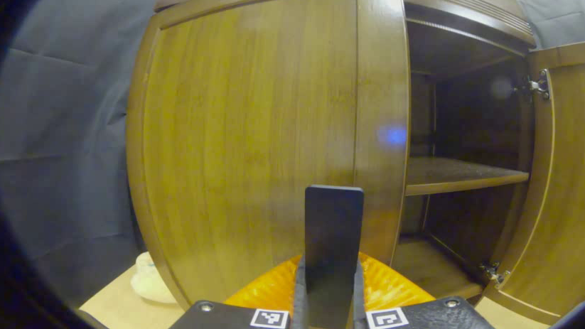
I want to know how far the surface at (365, 137) is from the camera. I need it in centimetres. No need to be exact.
About 11 cm.
How far into the scene is the surface at (283, 236), counting from the camera (centimetres)? No need to be exact.
About 14 cm.
the depth at the surface at (144, 38) (centimetres)? No need to be exact.
About 15 cm.
Not the pixel distance, the real one: how far is the surface at (283, 236) from the surface at (365, 137) (centimetres)? No need to be exact.
About 9 cm.
Which would the camera see as farther away: the surface at (161, 242) or the surface at (225, 192)?
The surface at (161, 242).
Let me know the depth of the surface at (372, 163). I need it in centimetres. No need to be exact.
About 11 cm.
What's the distance from my viewpoint to the surface at (286, 35) (centimetres)? No need to be exact.
About 12 cm.
